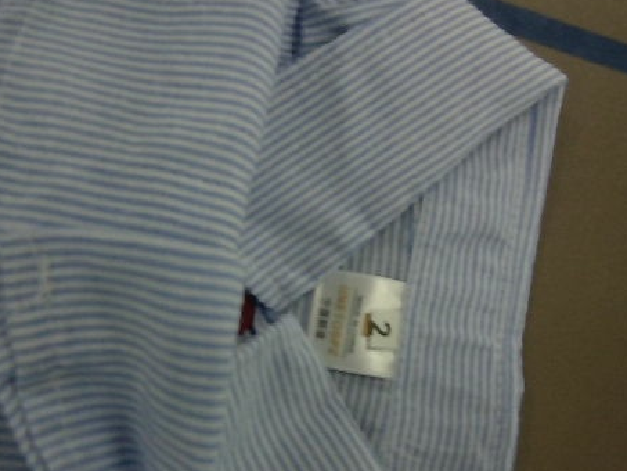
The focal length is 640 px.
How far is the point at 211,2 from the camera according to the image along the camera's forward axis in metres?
0.161

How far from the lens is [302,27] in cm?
17.1

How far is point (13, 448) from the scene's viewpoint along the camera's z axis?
142mm

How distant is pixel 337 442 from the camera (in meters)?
0.156

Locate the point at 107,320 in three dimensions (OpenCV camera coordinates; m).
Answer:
(-0.046, 0.019, 0.142)

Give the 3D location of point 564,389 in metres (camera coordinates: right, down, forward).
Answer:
(0.070, 0.043, 0.179)

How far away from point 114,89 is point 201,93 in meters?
0.021

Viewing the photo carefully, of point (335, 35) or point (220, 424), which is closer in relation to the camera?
point (220, 424)

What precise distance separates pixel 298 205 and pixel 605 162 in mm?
96

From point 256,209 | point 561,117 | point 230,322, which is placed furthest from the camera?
point 561,117

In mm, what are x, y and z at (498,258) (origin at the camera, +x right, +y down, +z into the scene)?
(51, 6, 179)

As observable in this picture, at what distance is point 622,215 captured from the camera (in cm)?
19.2

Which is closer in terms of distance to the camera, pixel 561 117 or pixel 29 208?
pixel 29 208

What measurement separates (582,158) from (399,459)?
0.102m

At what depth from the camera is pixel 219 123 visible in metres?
0.150

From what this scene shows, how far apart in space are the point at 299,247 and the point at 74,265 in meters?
0.056

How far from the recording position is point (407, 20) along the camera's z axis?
0.574 feet

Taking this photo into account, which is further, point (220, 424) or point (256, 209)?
point (256, 209)

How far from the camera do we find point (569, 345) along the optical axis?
7.15 inches

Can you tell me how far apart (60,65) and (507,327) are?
0.134 metres

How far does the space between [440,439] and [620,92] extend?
11.9cm

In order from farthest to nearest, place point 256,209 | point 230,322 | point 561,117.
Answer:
point 561,117
point 256,209
point 230,322

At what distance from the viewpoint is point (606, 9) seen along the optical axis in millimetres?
201
